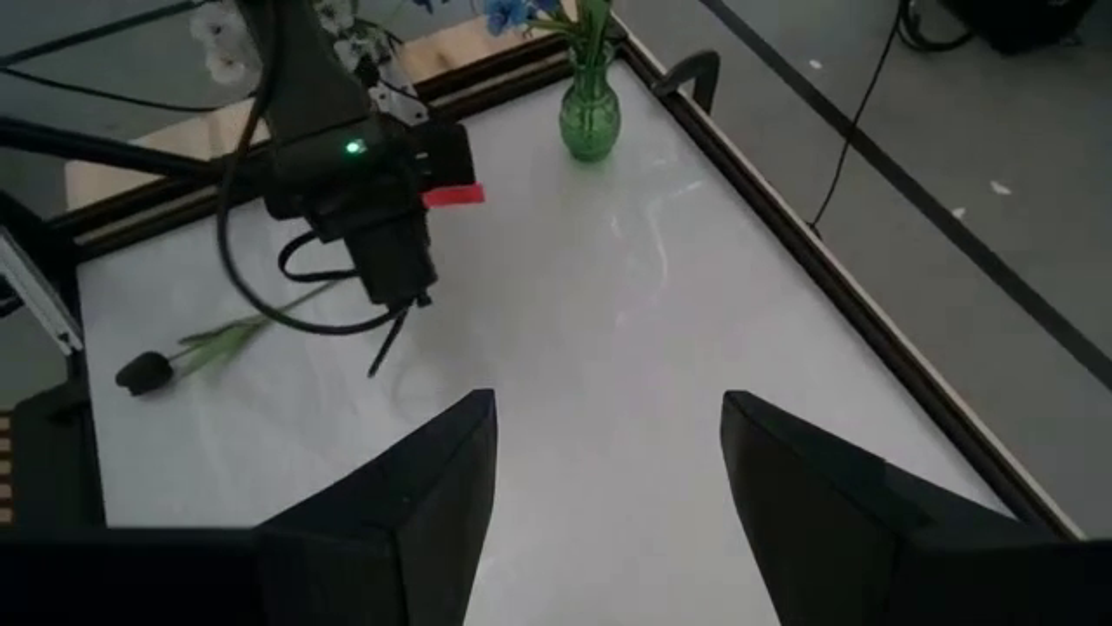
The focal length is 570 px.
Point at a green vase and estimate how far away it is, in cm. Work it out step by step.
Location: (588, 110)
Edges: (563, 102), (617, 102)
Size in the image = 617 − 563 = 54 px
Actual size ≈ 6.1 cm
Depth = focal length × actual size / size in the image = 570 × 6.1 / 54 = 64.4 cm
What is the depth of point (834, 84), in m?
1.923
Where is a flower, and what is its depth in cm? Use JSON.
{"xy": [145, 374], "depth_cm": 54.6}
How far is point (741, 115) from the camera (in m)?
1.871
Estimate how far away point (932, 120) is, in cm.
182.5
